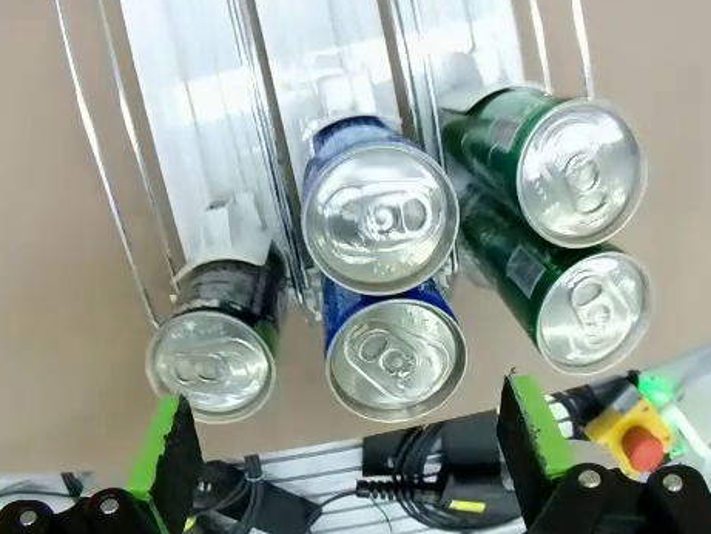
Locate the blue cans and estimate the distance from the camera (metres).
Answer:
(380, 216), 0.179 metres

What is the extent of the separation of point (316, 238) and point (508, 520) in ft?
1.869

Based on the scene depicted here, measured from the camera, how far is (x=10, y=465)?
0.378 metres

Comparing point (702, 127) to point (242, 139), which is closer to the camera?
point (242, 139)

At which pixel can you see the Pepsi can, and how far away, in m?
(395, 360), 0.198 m

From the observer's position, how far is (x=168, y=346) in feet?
0.692

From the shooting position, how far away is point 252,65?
0.285 m

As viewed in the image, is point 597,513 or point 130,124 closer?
point 597,513

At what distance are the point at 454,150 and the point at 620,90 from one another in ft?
0.442

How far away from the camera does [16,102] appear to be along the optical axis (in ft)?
0.930

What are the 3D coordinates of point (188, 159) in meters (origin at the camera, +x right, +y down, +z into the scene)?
(-0.093, -0.060, 0.300)

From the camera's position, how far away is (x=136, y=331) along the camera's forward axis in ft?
1.123

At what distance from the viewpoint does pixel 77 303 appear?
333mm

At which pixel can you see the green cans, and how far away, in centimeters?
[560, 170], 17.9 centimeters

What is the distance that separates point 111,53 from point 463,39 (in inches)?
7.81

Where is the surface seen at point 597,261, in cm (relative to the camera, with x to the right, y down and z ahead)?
(8.9, -0.1, 19.3)

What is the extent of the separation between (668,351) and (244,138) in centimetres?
34.5

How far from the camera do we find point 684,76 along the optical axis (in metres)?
0.313

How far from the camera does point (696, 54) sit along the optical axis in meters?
0.309

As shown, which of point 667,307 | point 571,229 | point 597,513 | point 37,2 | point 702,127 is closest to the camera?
point 597,513
